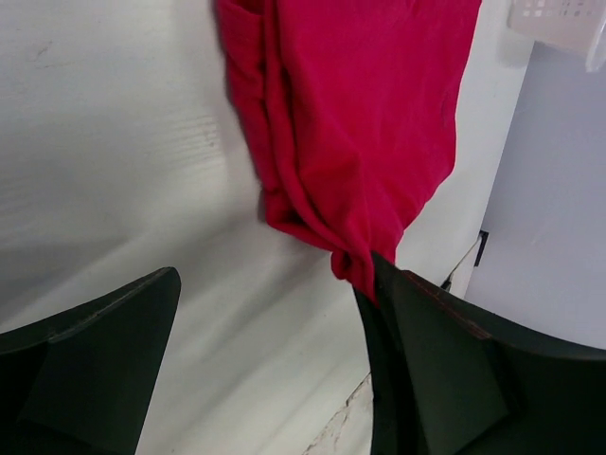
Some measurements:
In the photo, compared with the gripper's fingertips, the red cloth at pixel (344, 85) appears higher.
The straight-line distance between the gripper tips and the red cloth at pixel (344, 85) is 12 cm.
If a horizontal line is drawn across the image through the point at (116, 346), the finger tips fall above it.
